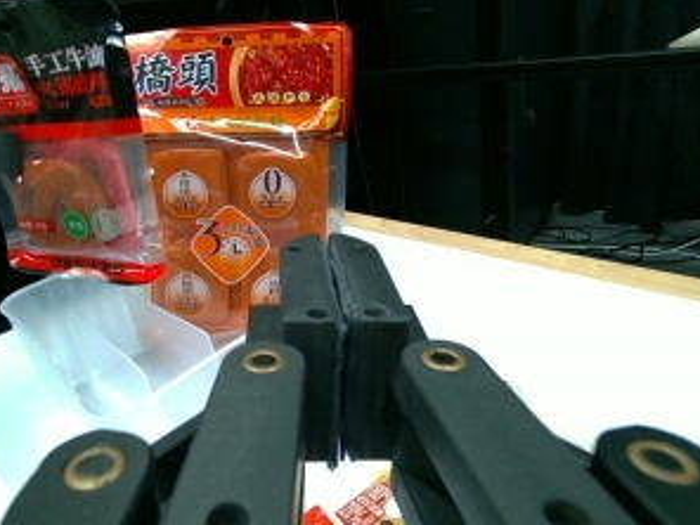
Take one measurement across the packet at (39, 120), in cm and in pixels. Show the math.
True span ≈ 14.6 cm
Edge pixels: (16, 0), (69, 272)
Apparent span = sqrt((69 - 16)^2 + (272 - 0)^2) = 277 px
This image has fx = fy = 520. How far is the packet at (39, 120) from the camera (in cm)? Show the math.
Depth = focal length * true span / apparent span = 520 * 14.6 / 277 = 27.4 cm
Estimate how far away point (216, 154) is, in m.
0.40
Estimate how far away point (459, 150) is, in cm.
163.0
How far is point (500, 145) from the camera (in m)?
1.56
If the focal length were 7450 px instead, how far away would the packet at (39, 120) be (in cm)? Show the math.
Depth = focal length * true span / apparent span = 7450 * 14.6 / 277 = 392.7 cm
